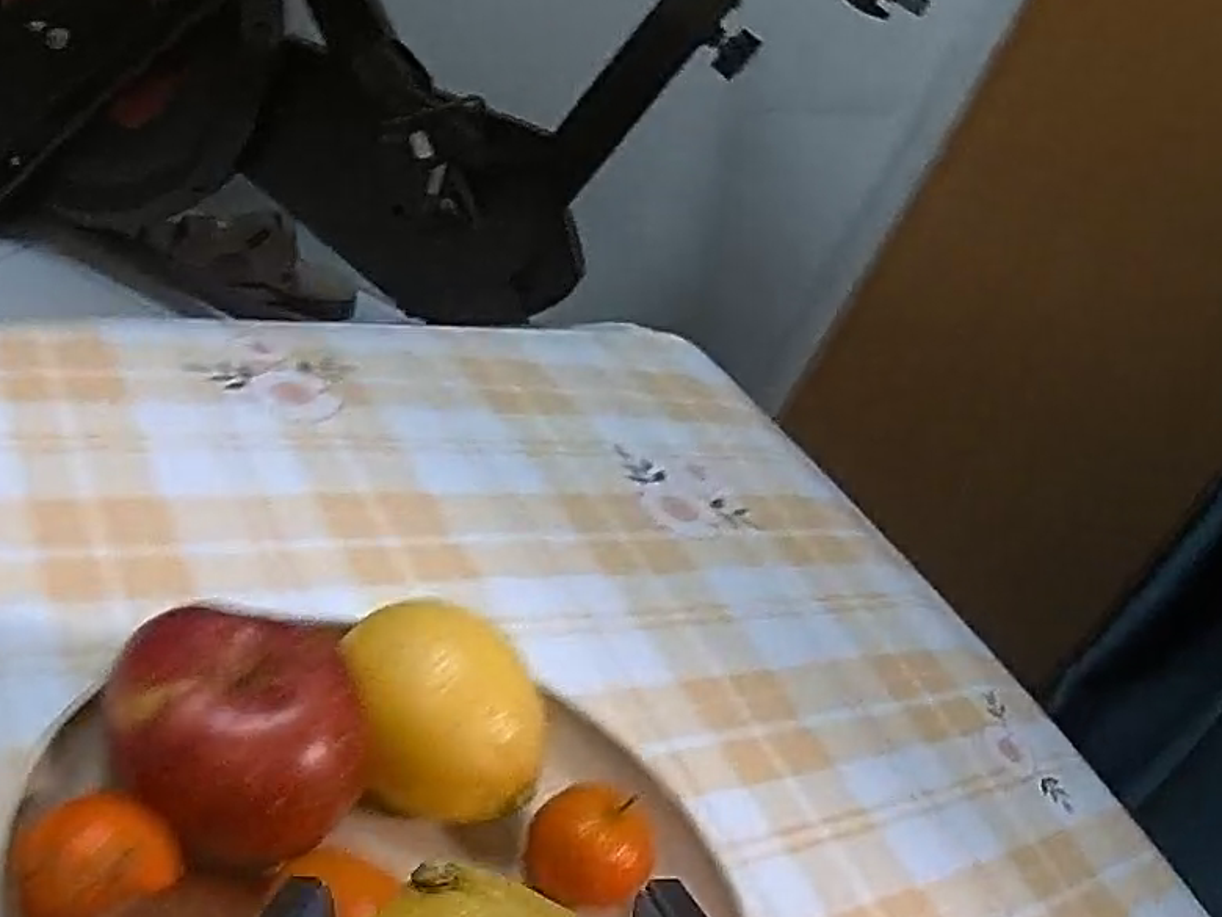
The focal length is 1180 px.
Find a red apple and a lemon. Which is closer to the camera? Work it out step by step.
Red apple: pixel (237, 731), depth ≈ 25.7 cm
Lemon: pixel (448, 707), depth ≈ 29.7 cm
Compare the depths: 25.7 < 29.7
Closer to the camera: red apple
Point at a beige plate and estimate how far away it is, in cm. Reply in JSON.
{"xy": [597, 739], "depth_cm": 34.3}
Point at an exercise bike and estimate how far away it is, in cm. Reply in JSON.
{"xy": [268, 41], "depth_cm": 112.2}
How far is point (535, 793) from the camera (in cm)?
34.2
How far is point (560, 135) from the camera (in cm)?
109.2
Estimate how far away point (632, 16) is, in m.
1.227
